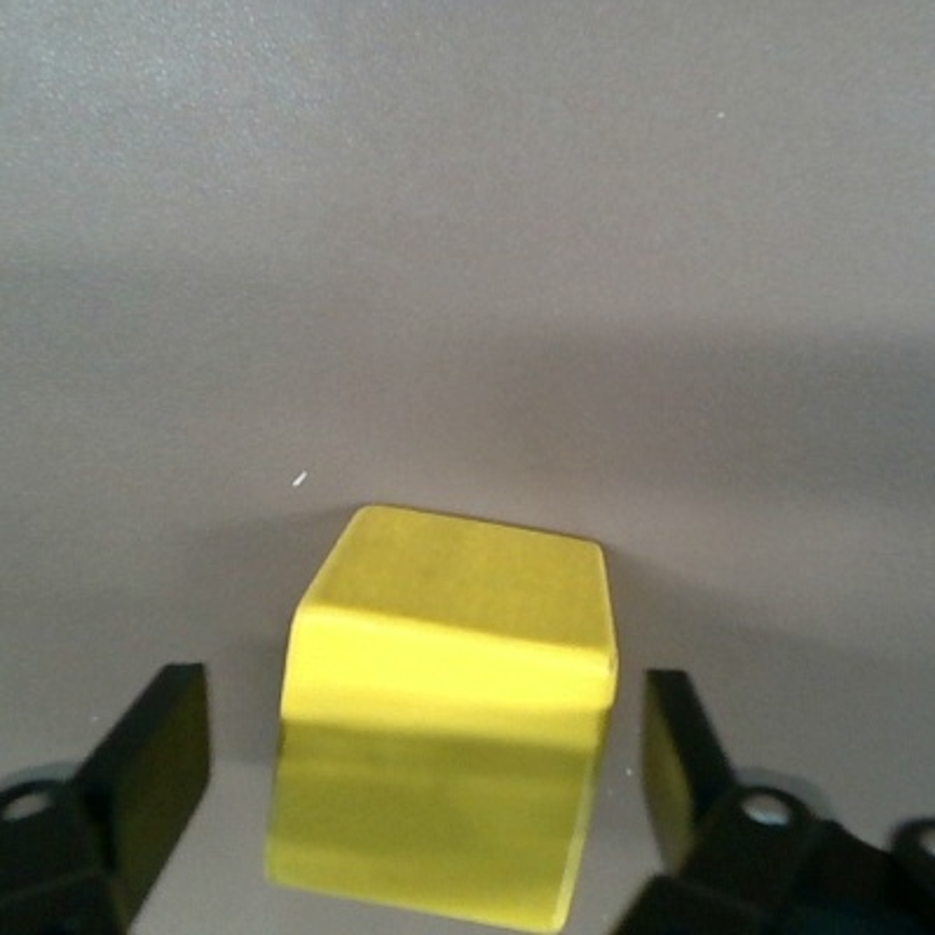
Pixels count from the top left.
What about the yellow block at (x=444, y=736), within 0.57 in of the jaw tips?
no
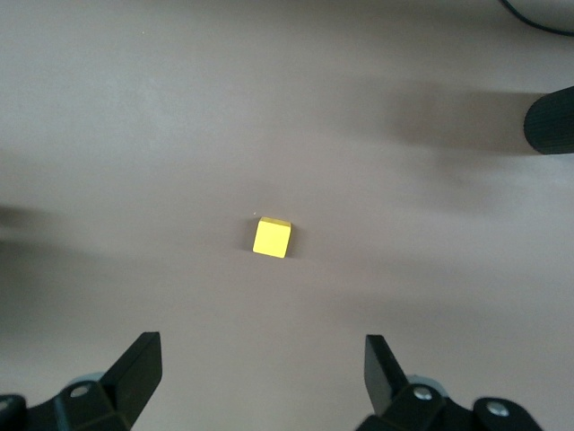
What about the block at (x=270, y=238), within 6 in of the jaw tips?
no
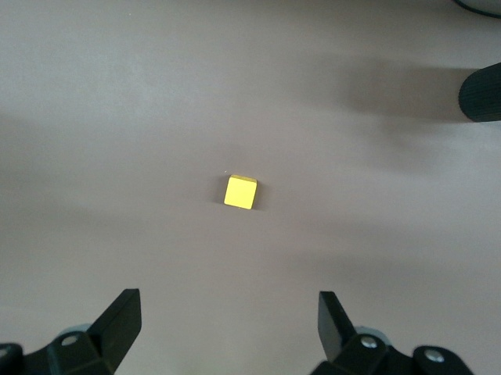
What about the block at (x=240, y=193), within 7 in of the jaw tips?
no
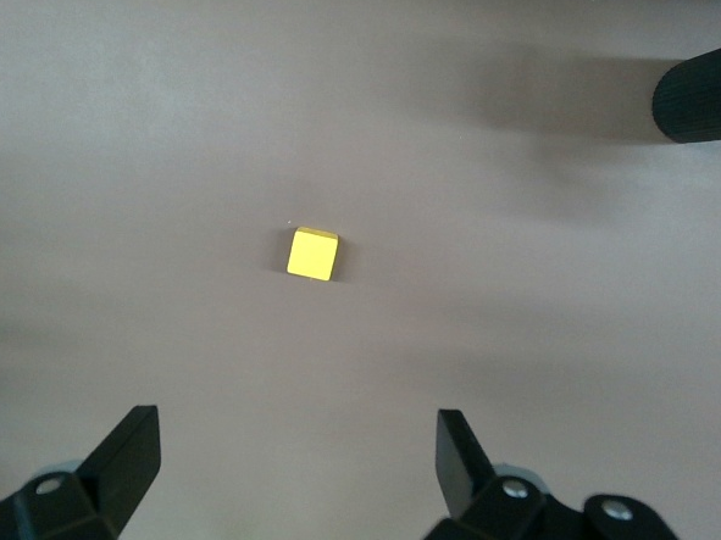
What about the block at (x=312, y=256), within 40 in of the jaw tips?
yes
